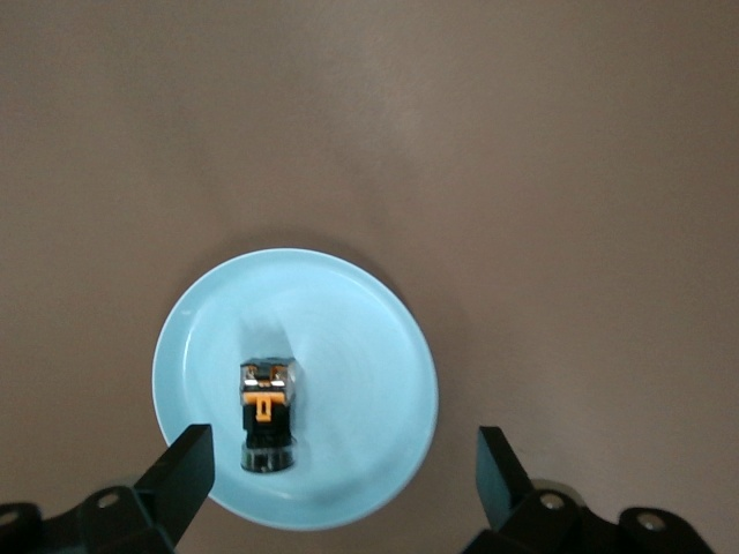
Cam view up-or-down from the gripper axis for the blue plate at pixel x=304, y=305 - Up
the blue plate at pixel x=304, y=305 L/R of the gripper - Left
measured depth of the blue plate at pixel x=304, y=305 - 29.4 cm
